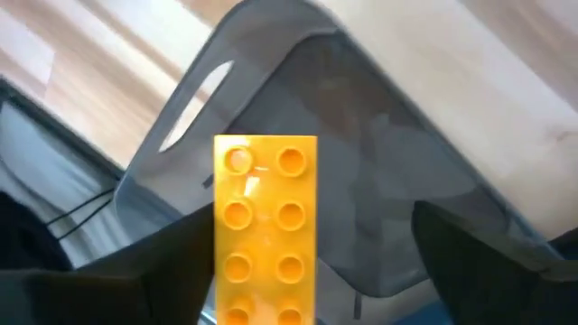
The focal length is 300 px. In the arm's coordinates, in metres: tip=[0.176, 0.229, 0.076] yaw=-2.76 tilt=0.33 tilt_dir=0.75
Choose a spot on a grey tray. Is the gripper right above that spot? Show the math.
Grey tray: at (379, 199)
Spot straight below the gripper: (321, 214)
Gap right in the picture ≈ 0.023 m
Gap up in the picture ≈ -0.046 m (measured in the arm's xy plane; from this camera angle, the point appears above the landing spot)
Picture right, in the arm's axes = (cos(yaw), sin(yaw)) = (cos(-2.76), sin(-2.76)) = (-0.928, -0.372)
Picture up, in the arm's axes = (-sin(yaw), cos(yaw)) = (0.372, -0.928)
Move = gap right * picture right + gap up * picture up = 0.023 * (-0.928, -0.372) + (-0.046) * (0.372, -0.928) = (-0.038, 0.034) m
Goal = tip + move = (0.176, 0.229) + (-0.038, 0.034) = (0.138, 0.263) m
Length of the move = sqrt((-0.038)^2 + 0.034^2) = 0.051 m
Lined up (within 0.02 m)? 0.051 >= 0.02, so no
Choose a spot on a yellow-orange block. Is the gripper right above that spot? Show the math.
Yellow-orange block: at (266, 225)
Spot straight below the gripper: (321, 214)
Gap right in the picture ≈ -0.011 m
Gap up in the picture ≈ 0.010 m (measured in the arm's xy plane; from this camera angle, the point appears below the landing spot)
Picture right, in the arm's axes = (cos(yaw), sin(yaw)) = (cos(-2.76), sin(-2.76)) = (-0.928, -0.372)
Picture up, in the arm's axes = (-sin(yaw), cos(yaw)) = (0.372, -0.928)
Move = gap right * picture right + gap up * picture up = -0.011 * (-0.928, -0.372) + 0.010 * (0.372, -0.928) = (0.014, -0.005) m
Goal = tip + move = (0.176, 0.229) + (0.014, -0.005) = (0.190, 0.224) m
Length of the move = sqrt(0.014^2 + (-0.005)^2) = 0.015 m
Lined up (within 0.02 m)? 0.015 < 0.02, so yes
